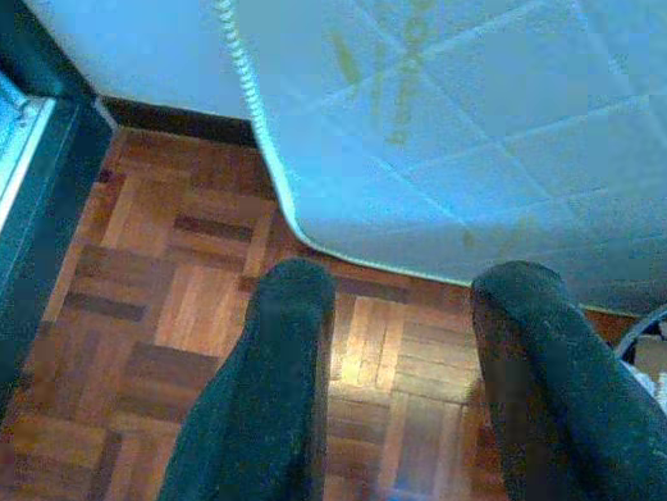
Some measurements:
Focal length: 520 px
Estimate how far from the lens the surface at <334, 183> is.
~20.2 inches
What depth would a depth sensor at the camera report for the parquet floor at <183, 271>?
~29.9 inches
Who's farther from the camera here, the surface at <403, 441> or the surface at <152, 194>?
The surface at <152, 194>
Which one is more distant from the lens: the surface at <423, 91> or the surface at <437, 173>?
The surface at <437, 173>
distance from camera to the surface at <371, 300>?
~28.7 inches
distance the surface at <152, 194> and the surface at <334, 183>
~15.5 inches
